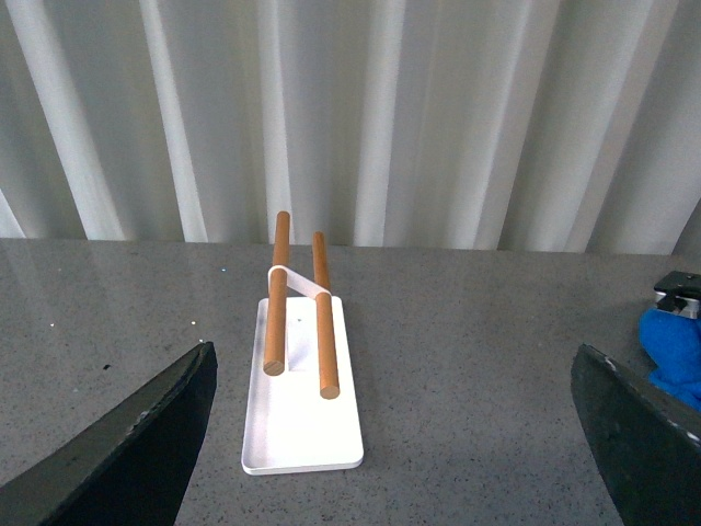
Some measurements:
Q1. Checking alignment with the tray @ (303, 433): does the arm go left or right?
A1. left

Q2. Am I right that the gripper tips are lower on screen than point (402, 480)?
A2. no

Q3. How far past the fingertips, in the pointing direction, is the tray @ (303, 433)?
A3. 0.204m

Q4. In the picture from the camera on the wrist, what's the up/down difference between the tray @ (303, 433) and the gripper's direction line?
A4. down 0.273m

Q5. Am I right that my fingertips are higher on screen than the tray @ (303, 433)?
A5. yes

